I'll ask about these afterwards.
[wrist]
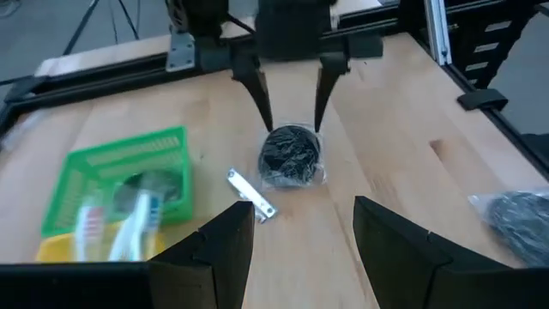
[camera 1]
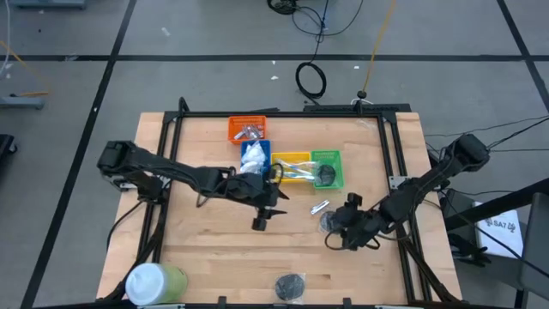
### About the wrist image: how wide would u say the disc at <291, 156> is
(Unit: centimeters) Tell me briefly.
It's about 8.1 centimeters across.

